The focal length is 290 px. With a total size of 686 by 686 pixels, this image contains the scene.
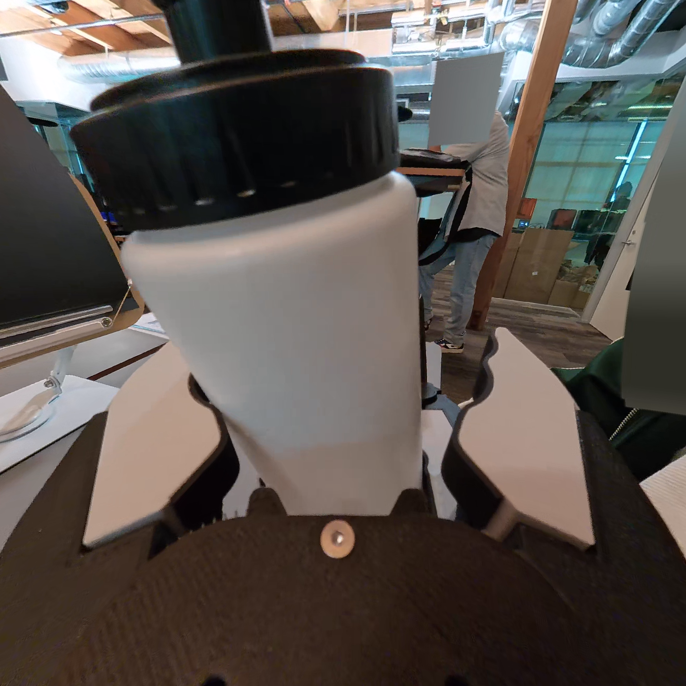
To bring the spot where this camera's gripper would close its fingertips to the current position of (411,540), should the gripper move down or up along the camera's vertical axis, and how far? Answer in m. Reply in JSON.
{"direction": "down", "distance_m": 0.044}

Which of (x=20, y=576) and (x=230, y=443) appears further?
(x=230, y=443)

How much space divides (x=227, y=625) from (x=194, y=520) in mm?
29

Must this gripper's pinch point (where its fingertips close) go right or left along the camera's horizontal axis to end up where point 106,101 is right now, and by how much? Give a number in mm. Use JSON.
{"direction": "left", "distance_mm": 36}

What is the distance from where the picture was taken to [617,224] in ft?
11.962

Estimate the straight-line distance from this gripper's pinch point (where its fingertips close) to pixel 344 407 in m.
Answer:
0.075

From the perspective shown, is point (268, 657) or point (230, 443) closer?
point (268, 657)

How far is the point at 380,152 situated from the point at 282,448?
7.6 cm

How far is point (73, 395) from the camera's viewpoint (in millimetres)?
453

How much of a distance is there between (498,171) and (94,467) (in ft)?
7.235

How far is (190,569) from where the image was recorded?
46 millimetres

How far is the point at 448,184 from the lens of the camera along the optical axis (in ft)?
5.364

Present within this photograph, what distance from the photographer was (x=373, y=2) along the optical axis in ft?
12.080

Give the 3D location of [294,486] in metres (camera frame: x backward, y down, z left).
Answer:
(-0.093, 0.046, 0.015)

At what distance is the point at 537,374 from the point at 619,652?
65mm

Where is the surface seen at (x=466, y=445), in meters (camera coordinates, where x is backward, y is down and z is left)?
(-0.070, 0.025, -0.030)

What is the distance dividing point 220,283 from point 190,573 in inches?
1.91

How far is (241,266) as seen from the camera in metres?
0.051

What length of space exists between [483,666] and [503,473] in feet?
0.113

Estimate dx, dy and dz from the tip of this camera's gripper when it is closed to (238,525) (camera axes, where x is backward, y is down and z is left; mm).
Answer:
(92, 42, 17)

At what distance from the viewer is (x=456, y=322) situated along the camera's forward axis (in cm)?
226.5

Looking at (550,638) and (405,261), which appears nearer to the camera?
(550,638)

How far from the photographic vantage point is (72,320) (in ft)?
1.179

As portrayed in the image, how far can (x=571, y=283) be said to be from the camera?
3.799m

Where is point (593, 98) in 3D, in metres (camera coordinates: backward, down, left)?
(-4.044, -3.431, -3.522)
